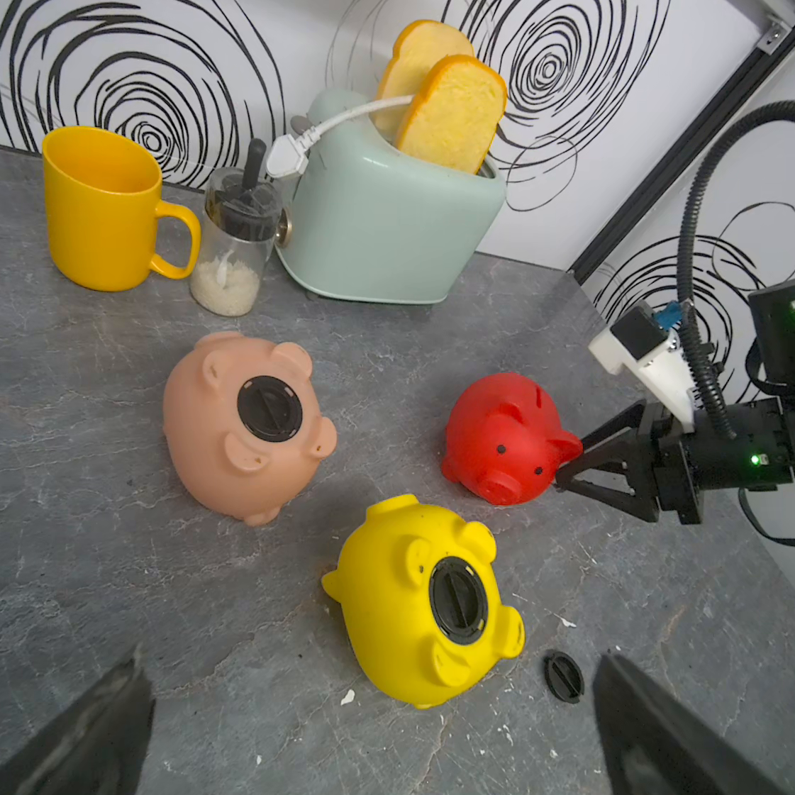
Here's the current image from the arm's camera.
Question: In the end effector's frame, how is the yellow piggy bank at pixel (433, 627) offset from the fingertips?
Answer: right: 3.5 cm; down: 13.5 cm; forward: 12.3 cm

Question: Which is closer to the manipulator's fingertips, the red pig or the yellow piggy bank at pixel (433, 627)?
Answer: the yellow piggy bank

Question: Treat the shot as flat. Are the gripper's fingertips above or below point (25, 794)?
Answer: above

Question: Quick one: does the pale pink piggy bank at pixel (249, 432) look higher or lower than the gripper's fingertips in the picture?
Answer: higher

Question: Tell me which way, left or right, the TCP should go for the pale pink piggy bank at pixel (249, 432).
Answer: left

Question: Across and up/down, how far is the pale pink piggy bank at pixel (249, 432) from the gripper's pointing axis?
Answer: left: 7.3 cm; down: 5.6 cm

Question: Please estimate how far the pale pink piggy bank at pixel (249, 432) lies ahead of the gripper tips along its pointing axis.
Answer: 18.9 cm

